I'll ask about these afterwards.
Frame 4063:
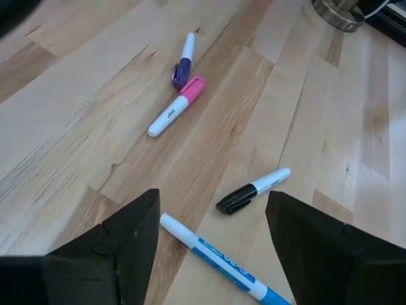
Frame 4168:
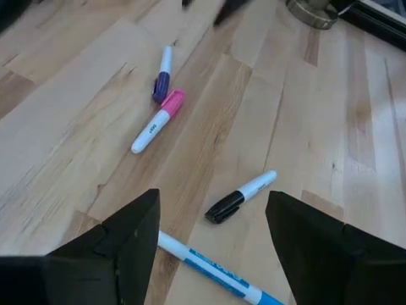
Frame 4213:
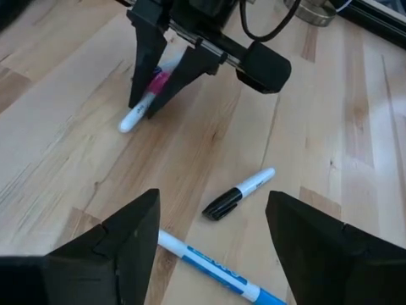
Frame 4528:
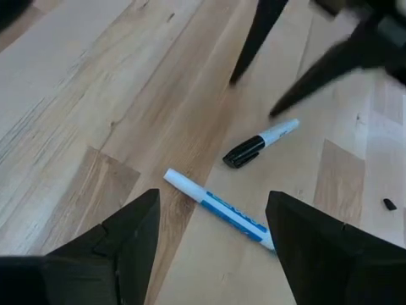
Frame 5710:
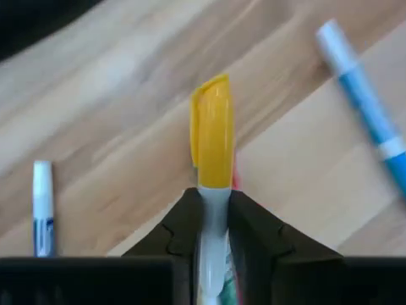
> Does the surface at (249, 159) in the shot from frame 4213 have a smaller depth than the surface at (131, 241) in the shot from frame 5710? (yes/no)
no
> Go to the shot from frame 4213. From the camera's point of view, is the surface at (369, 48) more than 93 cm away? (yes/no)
no
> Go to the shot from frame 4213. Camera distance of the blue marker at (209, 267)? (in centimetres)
roughly 19.1 cm
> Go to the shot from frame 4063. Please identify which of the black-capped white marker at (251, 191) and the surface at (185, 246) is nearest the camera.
the surface at (185, 246)
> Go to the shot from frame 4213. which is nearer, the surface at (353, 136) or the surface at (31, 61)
the surface at (31, 61)
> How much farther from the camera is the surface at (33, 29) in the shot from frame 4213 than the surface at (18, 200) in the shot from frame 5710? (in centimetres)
12.2 cm
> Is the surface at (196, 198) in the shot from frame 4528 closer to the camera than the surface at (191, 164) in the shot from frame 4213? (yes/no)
yes
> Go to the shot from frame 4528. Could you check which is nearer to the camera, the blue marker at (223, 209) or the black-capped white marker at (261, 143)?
the blue marker
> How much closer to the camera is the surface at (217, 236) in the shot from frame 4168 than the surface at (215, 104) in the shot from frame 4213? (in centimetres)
8.1 cm
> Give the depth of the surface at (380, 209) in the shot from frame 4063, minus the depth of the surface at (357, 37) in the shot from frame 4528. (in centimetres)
13.5 cm
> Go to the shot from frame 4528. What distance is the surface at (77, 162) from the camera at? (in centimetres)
roughly 17.6 cm
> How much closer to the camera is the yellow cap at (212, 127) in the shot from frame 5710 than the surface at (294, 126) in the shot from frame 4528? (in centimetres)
15.2 cm
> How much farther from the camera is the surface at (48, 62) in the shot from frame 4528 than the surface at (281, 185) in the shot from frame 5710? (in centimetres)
3.0 cm
